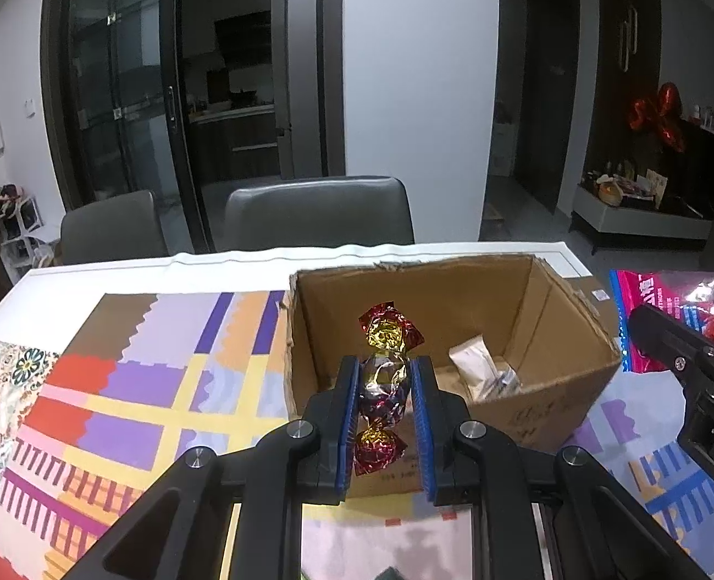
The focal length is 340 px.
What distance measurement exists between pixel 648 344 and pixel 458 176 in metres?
1.348

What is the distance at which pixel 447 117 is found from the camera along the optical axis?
3.820 ft

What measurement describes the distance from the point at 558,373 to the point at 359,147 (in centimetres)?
117.6

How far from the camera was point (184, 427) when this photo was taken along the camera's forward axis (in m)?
0.326

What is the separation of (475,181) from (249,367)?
49.28 inches

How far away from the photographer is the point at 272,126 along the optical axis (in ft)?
9.564

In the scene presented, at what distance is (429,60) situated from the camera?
102.8 centimetres

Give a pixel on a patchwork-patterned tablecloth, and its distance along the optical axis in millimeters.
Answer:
[131, 391], 362 millimeters

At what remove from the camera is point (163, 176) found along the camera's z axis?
4.701 feet

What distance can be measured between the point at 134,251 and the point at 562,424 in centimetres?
90.1

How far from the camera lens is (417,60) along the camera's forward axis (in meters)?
1.029

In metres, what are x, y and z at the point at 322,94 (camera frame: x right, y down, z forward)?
(-0.146, -0.747, 1.140)

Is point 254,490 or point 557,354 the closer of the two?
point 254,490

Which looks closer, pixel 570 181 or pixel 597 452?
pixel 597 452

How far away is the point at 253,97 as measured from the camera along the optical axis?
9.855 feet

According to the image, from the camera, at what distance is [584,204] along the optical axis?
196.6 cm

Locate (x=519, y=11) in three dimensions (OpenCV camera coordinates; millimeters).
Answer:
(1561, -2801, 2218)

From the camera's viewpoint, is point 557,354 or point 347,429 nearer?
point 347,429
